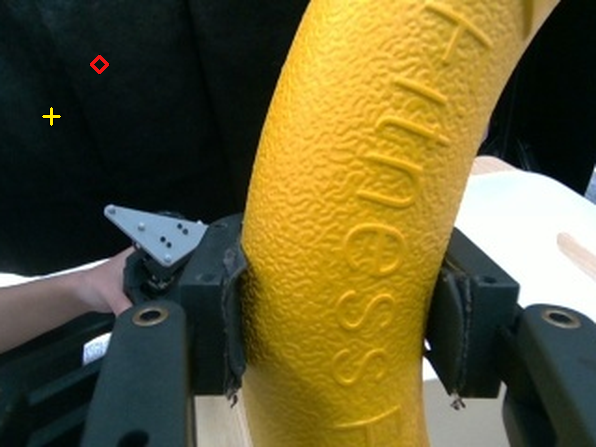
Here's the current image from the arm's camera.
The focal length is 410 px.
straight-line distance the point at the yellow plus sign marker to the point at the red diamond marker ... 20 cm
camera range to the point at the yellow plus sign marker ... 111 cm
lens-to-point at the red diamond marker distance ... 108 cm
